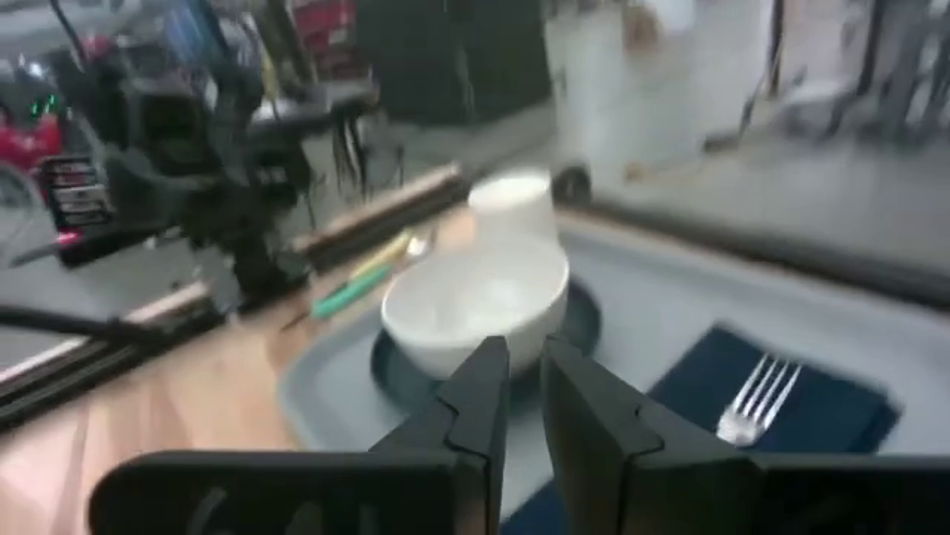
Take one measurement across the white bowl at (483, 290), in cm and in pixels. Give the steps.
True span ≈ 14.3 cm
Opposite edges: (381, 311), (565, 303)
Span in the image = √((565 - 381)² + (311 - 303)²) = 184 px
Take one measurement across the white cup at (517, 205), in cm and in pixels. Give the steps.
True span ≈ 8.4 cm
Opposite edges: (469, 205), (552, 205)
Span in the image = 552 - 469 = 83 px
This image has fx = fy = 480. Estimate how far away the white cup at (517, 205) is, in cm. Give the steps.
Distance = focal length · true span / span in the image = 480 · 8.4 / 83 = 48.6 cm
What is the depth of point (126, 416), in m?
0.48
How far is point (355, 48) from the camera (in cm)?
385.8
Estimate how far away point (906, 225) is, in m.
1.89
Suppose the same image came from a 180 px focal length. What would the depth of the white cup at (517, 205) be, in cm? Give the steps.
Distance = focal length · true span / span in the image = 180 · 8.4 / 83 = 18.2 cm
